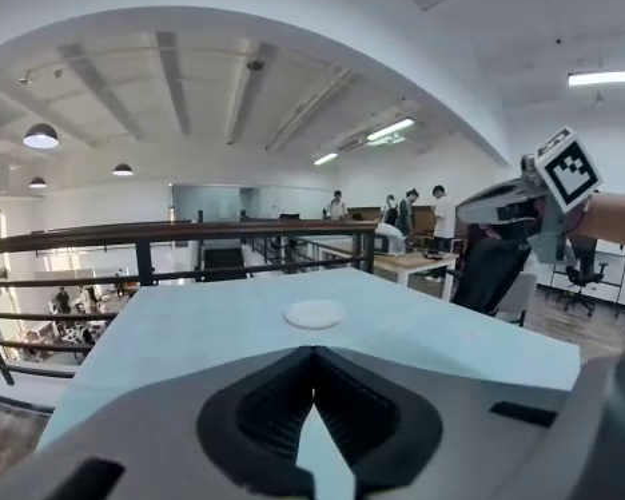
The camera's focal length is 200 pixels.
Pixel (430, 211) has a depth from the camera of 435 cm.
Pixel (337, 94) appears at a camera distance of 334 cm.
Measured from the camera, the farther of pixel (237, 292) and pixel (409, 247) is pixel (409, 247).
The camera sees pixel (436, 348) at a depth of 39 cm.
